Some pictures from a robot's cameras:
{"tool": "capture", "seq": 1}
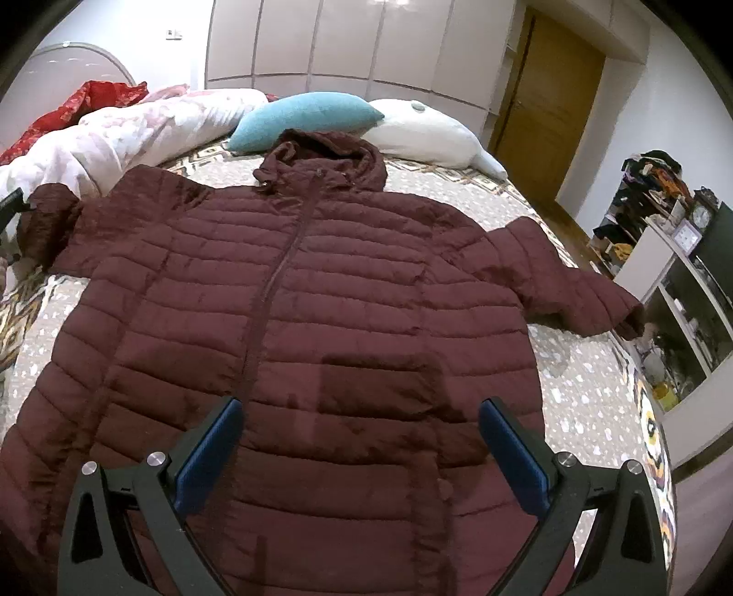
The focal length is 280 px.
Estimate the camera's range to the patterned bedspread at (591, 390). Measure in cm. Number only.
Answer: 25
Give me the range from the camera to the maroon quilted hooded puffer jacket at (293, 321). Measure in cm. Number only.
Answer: 23
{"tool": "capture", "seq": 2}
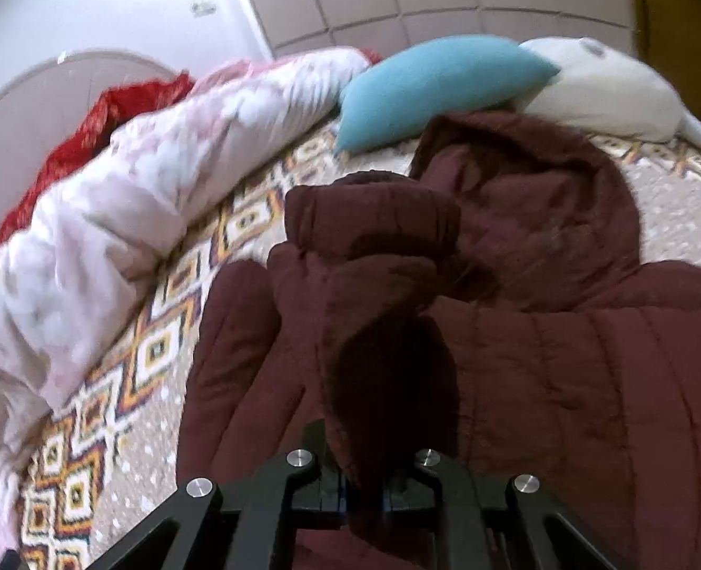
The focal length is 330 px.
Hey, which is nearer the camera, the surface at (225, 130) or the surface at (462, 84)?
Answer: surface at (462, 84)
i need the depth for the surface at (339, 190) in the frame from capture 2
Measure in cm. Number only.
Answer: 13
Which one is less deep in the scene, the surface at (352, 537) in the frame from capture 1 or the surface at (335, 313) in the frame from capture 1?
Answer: surface at (352, 537) in the frame from capture 1
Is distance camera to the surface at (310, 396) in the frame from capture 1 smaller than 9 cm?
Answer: no
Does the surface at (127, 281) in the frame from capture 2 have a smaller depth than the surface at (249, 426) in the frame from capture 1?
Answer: no
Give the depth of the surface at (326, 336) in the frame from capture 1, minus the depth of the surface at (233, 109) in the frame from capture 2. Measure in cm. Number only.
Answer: -30
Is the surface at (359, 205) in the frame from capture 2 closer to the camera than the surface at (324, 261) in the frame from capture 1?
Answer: yes
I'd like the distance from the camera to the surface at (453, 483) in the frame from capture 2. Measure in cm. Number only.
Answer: 6
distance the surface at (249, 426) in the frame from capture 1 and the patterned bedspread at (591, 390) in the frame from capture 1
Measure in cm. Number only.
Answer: 37
